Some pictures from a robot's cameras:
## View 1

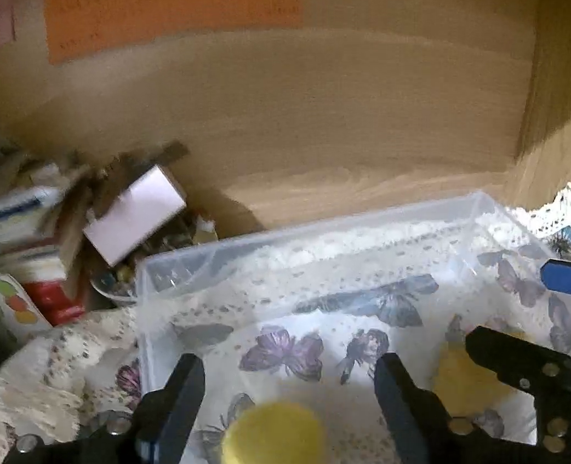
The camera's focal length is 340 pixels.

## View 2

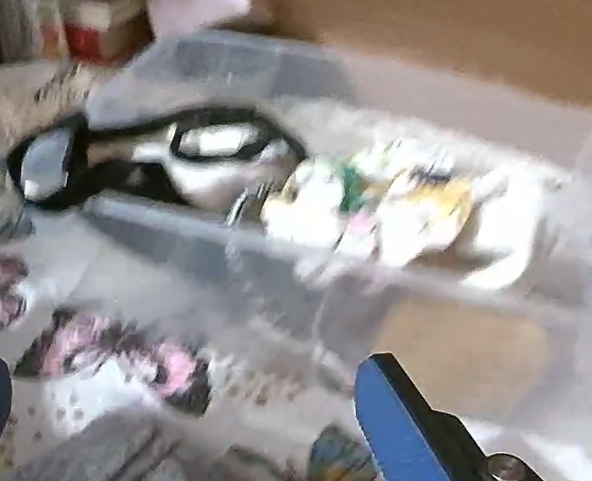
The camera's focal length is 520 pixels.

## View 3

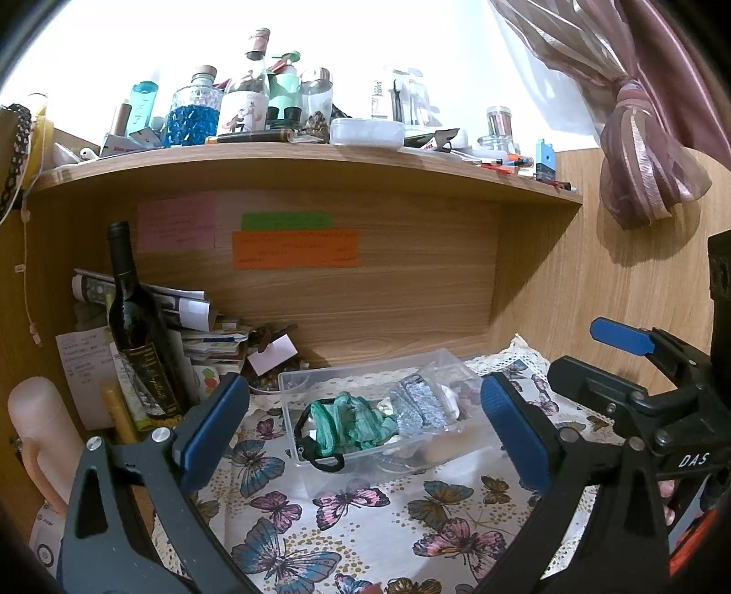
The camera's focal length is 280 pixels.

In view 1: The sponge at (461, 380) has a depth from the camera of 17.7 centimetres.
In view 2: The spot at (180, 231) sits 16.1 centimetres from the camera.
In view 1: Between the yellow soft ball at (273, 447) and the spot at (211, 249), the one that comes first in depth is the yellow soft ball at (273, 447).
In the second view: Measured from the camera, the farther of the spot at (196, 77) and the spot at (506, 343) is the spot at (196, 77).
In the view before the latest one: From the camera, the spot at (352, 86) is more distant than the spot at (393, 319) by 11.4 centimetres.
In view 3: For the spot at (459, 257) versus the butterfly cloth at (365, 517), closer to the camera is the butterfly cloth at (365, 517).
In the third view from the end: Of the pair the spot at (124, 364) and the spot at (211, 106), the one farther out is the spot at (211, 106).
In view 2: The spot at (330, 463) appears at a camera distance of 17.6 centimetres.
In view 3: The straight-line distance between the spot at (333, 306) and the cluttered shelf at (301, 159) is 30.0 centimetres.
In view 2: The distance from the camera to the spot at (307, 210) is 19.8 centimetres.
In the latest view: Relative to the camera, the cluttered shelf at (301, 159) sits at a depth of 21.4 centimetres.
